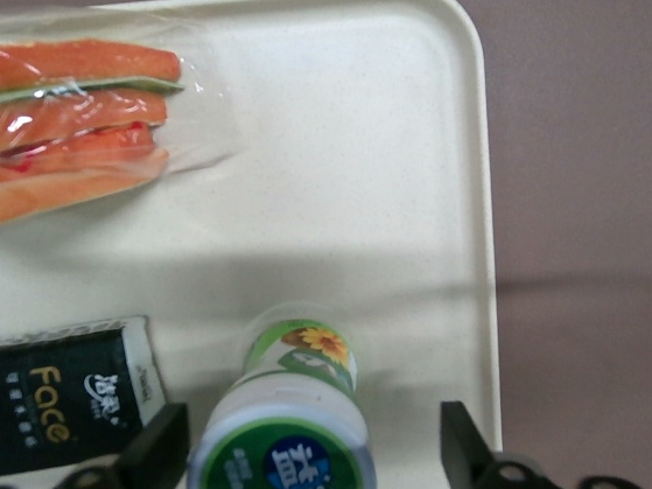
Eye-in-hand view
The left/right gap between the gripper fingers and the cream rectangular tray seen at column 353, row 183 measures 1.2 cm to the right.
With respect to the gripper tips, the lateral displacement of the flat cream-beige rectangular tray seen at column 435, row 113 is 4.7 cm to the right.
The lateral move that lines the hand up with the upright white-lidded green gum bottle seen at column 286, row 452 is 0.7 cm to the left.
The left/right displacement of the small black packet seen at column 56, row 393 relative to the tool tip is 10.4 cm to the left.
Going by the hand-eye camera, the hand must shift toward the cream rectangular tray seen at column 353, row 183 up.
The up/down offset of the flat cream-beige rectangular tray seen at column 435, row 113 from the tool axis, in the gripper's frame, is 10.7 cm up.
